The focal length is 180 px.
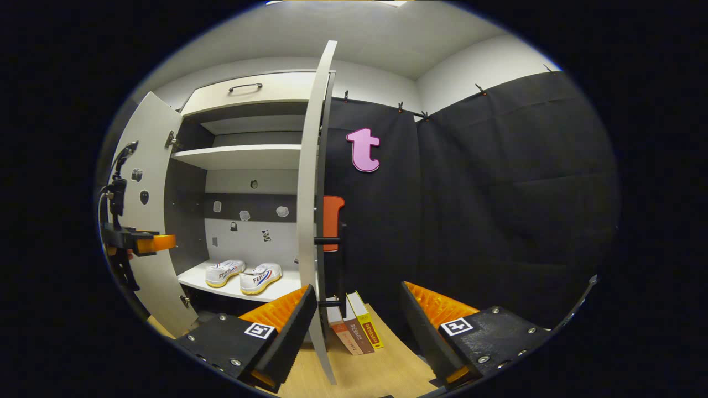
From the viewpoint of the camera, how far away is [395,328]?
1061 millimetres

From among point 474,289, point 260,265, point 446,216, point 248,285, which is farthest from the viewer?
point 446,216

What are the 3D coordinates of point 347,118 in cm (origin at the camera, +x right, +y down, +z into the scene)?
(-5.4, -68.2, 112.0)

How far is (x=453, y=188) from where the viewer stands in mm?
975

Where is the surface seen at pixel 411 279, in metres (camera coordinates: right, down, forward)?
(0.401, 0.618, 1.117)

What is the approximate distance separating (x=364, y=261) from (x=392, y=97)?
6.796 ft

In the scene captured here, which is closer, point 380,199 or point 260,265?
point 260,265

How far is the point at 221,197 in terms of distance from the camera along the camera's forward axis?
23.08 inches

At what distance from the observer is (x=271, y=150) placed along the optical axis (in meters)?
0.424

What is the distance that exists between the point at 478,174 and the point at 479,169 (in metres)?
0.033

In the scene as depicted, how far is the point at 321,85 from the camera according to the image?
0.164m

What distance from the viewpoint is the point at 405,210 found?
1147 mm

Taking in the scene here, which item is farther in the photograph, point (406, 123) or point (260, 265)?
point (406, 123)

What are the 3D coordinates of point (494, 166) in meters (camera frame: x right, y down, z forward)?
(0.741, -0.225, 0.703)

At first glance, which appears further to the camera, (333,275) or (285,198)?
(333,275)

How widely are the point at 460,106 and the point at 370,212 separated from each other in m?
1.038

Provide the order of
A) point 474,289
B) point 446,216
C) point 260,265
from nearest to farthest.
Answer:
point 260,265
point 474,289
point 446,216

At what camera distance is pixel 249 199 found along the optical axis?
62.1 cm

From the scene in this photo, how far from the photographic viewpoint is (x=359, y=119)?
1.139 metres

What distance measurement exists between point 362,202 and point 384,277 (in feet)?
1.907

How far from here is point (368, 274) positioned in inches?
41.17

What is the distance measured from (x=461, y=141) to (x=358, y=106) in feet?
2.600

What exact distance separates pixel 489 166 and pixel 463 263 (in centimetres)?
63.8
